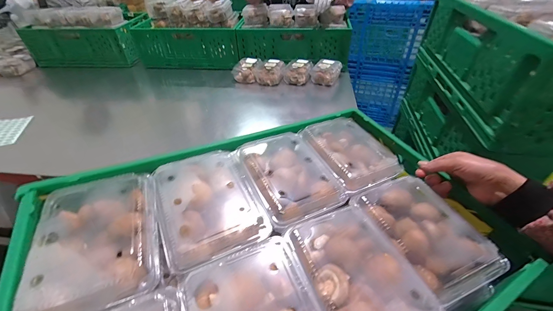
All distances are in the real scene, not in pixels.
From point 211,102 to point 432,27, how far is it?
1.035 metres

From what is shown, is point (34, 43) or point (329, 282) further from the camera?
point (34, 43)

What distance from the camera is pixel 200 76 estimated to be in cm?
130.9

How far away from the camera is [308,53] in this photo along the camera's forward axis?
4.322 ft

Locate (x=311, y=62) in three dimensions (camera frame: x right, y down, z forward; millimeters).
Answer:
(175, -474, 1259)

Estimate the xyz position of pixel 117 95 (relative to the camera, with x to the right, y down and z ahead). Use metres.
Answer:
(-0.982, -0.374, 1.537)

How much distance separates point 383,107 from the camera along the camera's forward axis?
2171mm

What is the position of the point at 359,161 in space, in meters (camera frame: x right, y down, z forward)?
(0.143, 0.010, 0.427)

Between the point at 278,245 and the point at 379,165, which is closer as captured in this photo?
the point at 278,245

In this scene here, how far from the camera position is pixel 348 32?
122.4cm

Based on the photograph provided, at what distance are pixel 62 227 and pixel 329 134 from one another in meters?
0.444

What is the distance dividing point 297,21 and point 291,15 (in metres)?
0.044

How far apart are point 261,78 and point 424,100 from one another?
0.738 meters

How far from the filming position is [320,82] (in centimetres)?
123.4

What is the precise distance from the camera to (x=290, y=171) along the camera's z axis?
0.393 metres

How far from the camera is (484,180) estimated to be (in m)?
0.359

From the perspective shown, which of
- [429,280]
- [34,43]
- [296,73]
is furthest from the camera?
[34,43]

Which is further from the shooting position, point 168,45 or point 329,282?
point 168,45

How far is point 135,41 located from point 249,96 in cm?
72.2

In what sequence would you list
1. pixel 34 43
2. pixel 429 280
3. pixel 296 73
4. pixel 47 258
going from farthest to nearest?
pixel 34 43, pixel 296 73, pixel 429 280, pixel 47 258

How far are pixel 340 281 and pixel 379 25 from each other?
2046 mm

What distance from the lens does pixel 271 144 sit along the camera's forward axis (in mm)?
450

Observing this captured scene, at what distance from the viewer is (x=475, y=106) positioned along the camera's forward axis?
0.572 meters
